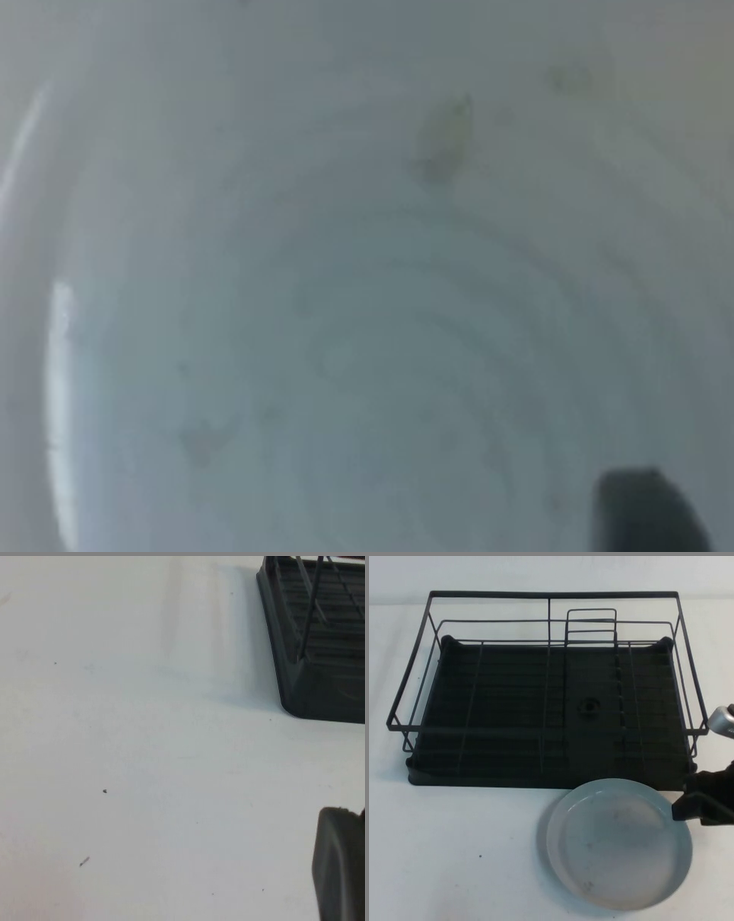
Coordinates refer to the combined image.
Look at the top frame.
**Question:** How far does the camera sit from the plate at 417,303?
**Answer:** Approximately 21.5 cm

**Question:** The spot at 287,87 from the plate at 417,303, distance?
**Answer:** Approximately 3.9 cm

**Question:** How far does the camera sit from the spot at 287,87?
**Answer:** Approximately 22.4 cm

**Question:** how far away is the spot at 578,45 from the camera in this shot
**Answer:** Approximately 19.9 cm

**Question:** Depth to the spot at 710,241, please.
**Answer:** Approximately 19.1 cm

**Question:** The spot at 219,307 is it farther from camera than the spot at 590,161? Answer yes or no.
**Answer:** Yes

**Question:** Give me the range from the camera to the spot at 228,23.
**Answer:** Approximately 23.0 cm

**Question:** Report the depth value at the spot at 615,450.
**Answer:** Approximately 20.0 cm

